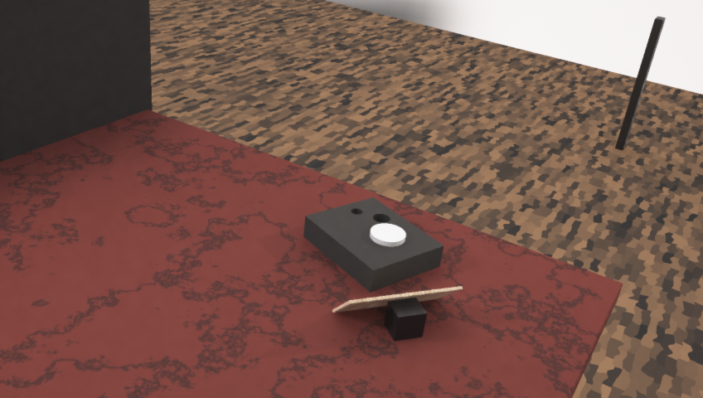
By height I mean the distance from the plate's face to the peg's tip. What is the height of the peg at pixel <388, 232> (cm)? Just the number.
0.8
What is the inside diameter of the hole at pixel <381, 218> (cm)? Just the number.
2.8
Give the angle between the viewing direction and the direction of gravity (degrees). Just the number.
62
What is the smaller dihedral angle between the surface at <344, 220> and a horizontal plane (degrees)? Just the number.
0
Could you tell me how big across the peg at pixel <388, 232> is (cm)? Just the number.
5.3
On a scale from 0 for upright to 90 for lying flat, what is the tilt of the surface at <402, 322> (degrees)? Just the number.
0
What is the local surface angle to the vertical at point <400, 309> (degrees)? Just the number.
90
